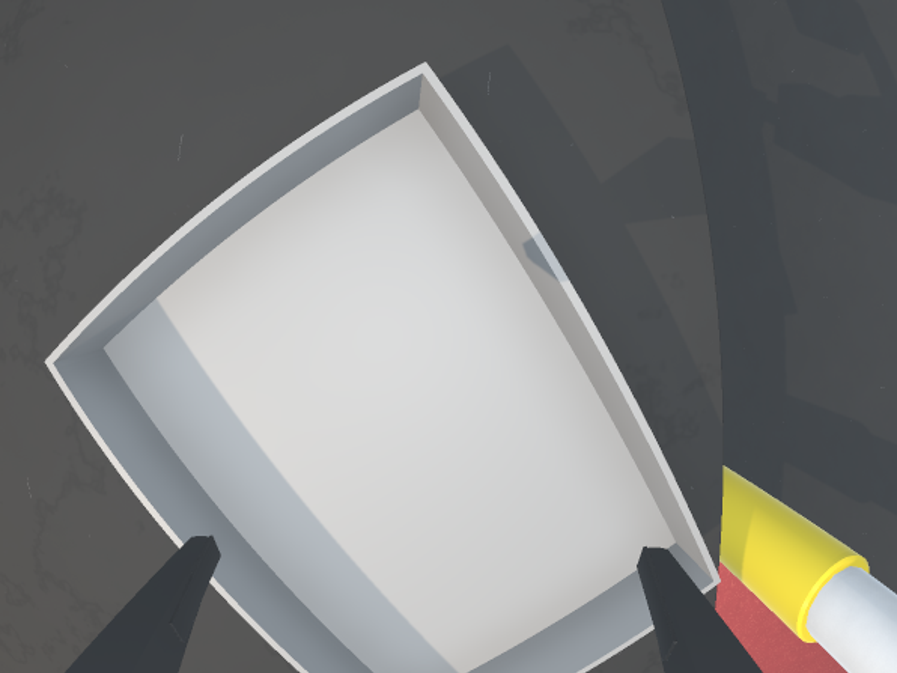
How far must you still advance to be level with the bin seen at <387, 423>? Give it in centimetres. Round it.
15 centimetres
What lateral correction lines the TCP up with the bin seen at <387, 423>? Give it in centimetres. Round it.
3 centimetres left
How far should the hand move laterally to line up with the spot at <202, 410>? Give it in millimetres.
136 millimetres left
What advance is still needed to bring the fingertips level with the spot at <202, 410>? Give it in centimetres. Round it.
14 centimetres
